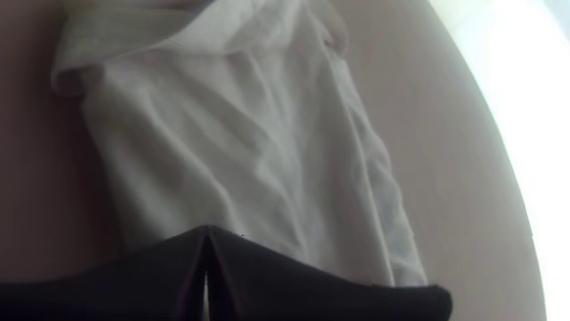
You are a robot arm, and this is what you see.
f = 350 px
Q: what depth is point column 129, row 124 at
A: 10.6 centimeters
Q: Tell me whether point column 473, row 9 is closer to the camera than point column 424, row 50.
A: no
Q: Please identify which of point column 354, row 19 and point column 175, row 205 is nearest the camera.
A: point column 175, row 205
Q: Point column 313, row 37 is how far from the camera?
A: 16.1 centimeters
